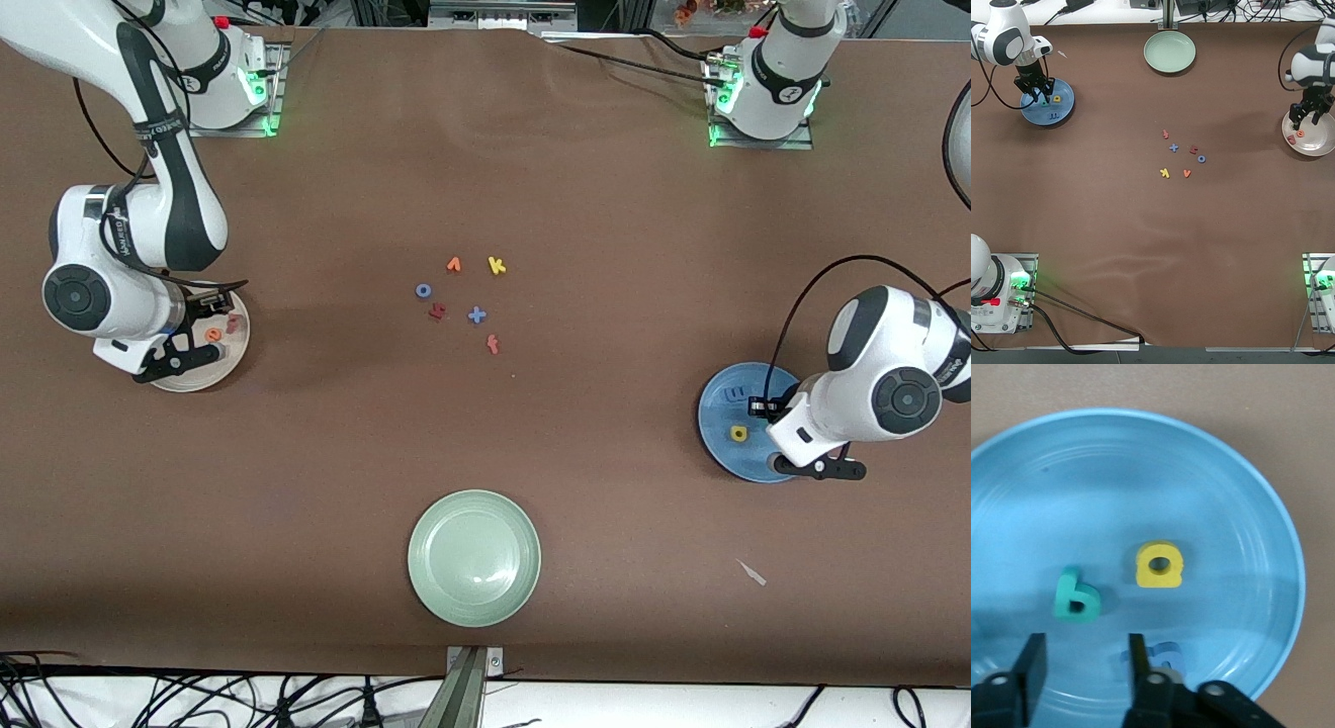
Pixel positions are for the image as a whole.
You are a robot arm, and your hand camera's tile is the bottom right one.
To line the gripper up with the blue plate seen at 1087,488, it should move 0.0 inches right and 3.2 inches up.
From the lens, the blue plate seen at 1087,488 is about 6.6 inches away.
